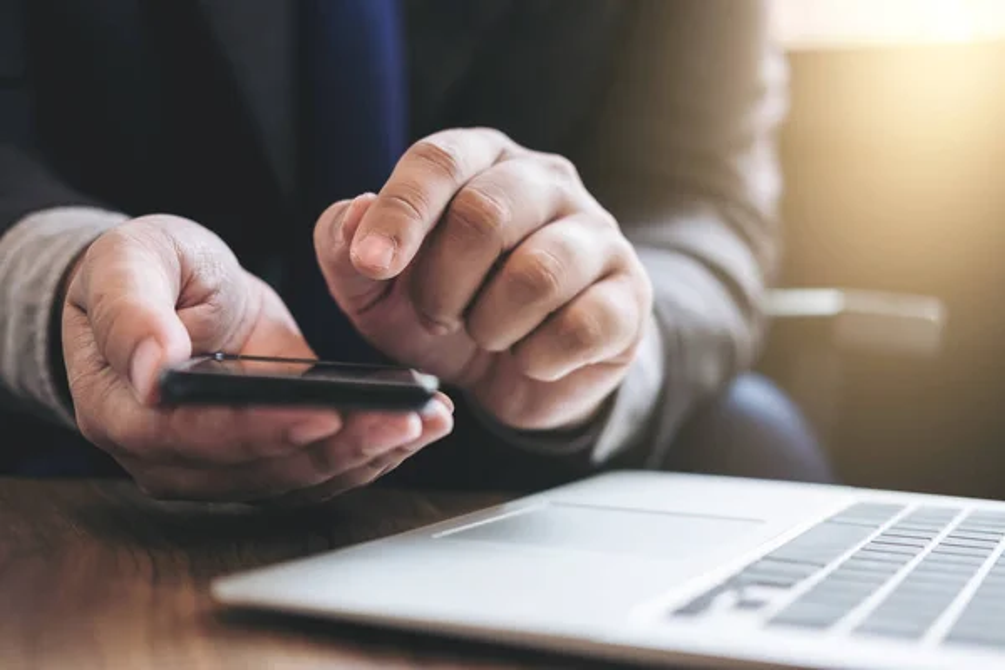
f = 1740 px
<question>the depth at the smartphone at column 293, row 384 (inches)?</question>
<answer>22 in</answer>
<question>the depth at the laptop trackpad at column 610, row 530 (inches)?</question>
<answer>26 in</answer>
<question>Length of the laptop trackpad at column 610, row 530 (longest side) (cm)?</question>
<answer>11 cm</answer>
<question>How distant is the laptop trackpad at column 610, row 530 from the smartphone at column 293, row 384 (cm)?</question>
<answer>16 cm</answer>
